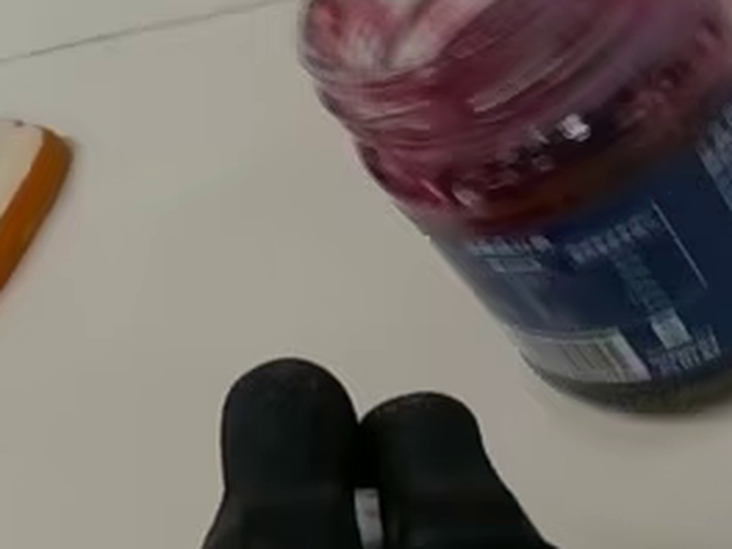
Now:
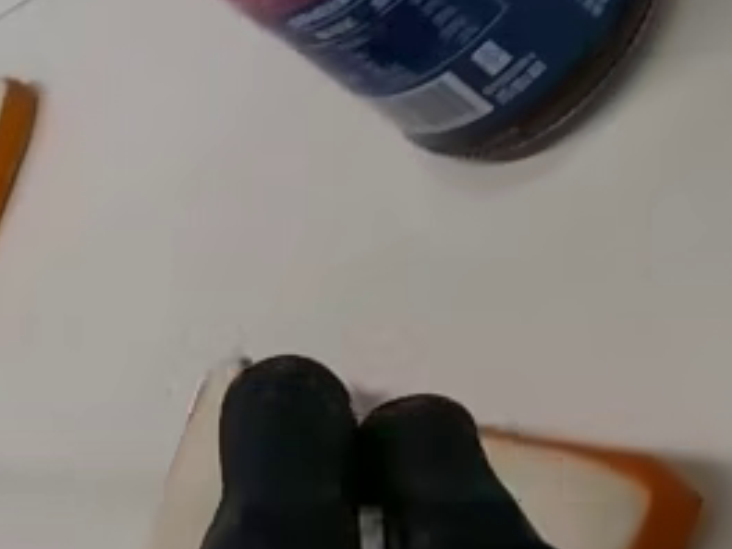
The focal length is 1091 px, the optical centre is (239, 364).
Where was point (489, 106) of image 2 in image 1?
[647, 374]
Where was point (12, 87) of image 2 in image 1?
[47, 139]
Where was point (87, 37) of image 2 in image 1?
[140, 110]
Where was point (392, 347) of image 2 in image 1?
out of view
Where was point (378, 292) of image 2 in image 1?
hidden
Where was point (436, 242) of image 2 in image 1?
[543, 487]
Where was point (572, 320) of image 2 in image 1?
out of view
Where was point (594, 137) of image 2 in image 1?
out of view
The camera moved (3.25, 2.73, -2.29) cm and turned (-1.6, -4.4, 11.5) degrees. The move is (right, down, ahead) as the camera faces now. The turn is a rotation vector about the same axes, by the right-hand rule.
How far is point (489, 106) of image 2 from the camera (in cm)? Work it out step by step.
Same point in image 1: (647, 374)
Lens distortion: small
Corrected for the turn = (647, 374) rotated by (1.6, 4.4, -11.5) degrees = (736, 251)
Disparity in x = 736 - 489 = 247 px
Pixels from centre = 736 - 239 = 497 px
Depth = (focal length × move right - pixels from centre × move ahead) / disparity = (1091 × 3.25 - 497 × (-2.29)) / 247 = (3545.75 - (-1138.13)) / 247 = 4683.88 / 247 = 19.0 cm
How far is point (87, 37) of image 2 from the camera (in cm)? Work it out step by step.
Same point in image 1: (140, 110)
Lens distortion: small
Corrected for the turn = (140, 110) rotated by (1.6, 4.4, -11.5) degrees = (171, 96)
Disparity in x = 171 - 87 = 84 px
Pixels from centre = 171 - 239 = -68 px
Depth = (focal length × move right - pixels from centre × move ahead) / disparity = (1091 × 3.25 - (-68) × (-2.29)) / 84 = (3545.75 - 155.72) / 84 = 3390.03 / 84 = 40.4 cm
